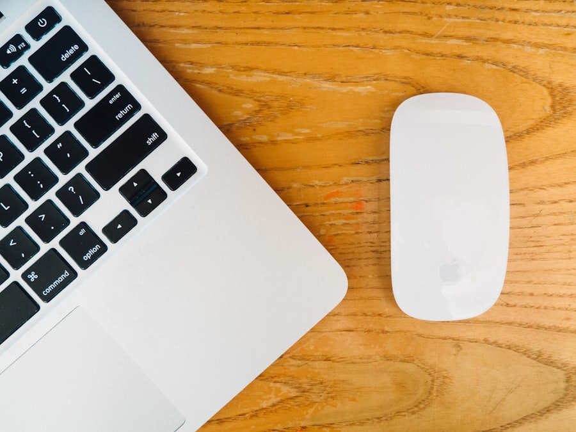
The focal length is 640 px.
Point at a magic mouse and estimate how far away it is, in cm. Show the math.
Location: (447, 206)
Opposite edges: (447, 93), (449, 319)
Size in pixels = √((449 - 447)² + (319 - 93)²) = 226 px
True size ≈ 11.5 cm
Depth = focal length × true size / size in pixels = 640 × 11.5 / 226 = 32.6 cm
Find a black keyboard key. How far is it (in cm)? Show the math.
Location: (126, 152)
Opposite edges: (95, 179), (157, 124)
Size in pixels = √((157 - 95)² + (179 - 124)²) = 83 px
True size ≈ 4.0 cm
Depth = focal length × true size / size in pixels = 640 × 4.0 / 83 = 30.8 cm
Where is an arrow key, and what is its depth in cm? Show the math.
Location: (179, 173)
Opposite edges: (166, 185), (191, 162)
Size in pixels = √((191 - 166)² + (185 - 162)²) = 34 px
True size ≈ 1.6 cm
Depth = focal length × true size / size in pixels = 640 × 1.6 / 34 = 30.1 cm
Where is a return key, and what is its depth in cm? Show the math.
Location: (107, 116)
Opposite edges: (84, 137), (131, 95)
Size in pixels = √((131 - 84)² + (137 - 95)²) = 63 px
True size ≈ 3.0 cm
Depth = focal length × true size / size in pixels = 640 × 3.0 / 63 = 30.5 cm
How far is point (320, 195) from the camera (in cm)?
35.0
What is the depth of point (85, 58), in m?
0.30
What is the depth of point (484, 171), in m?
0.32
